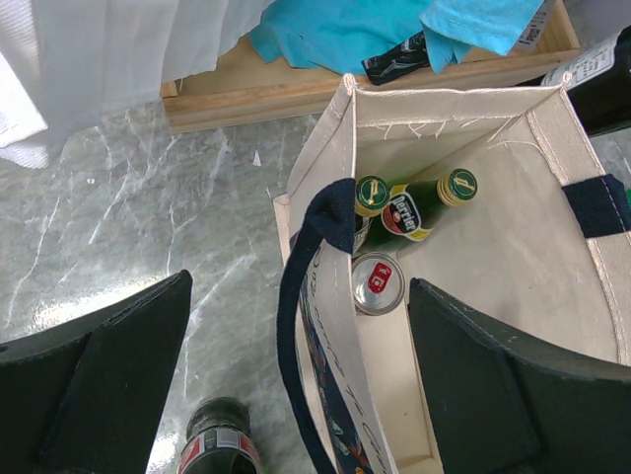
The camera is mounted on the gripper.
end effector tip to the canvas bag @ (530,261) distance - 225 millimetres.
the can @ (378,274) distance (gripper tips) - 179 millimetres.
